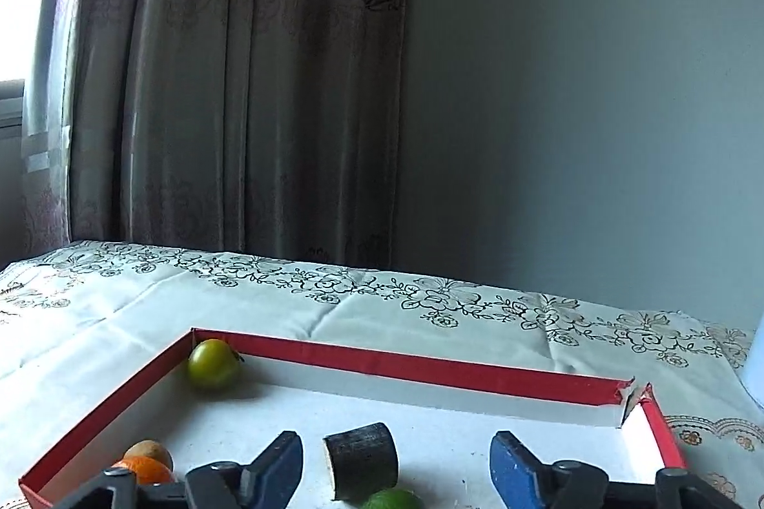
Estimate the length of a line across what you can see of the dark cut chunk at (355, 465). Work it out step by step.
Physical span ≈ 3.2 cm
Edge pixels: (331, 470), (397, 459)
Apparent span = √((397 - 331)² + (470 - 459)²) = 67 px
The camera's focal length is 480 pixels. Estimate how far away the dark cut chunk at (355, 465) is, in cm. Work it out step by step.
Depth = focal length × physical span / apparent span = 480 × 3.2 / 67 = 22.9 cm
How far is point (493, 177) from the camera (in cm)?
110.5
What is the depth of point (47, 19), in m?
0.541
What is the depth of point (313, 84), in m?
1.032
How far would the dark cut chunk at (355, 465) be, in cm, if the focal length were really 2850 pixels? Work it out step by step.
Depth = focal length × physical span / apparent span = 2850 × 3.2 / 67 = 136.1 cm
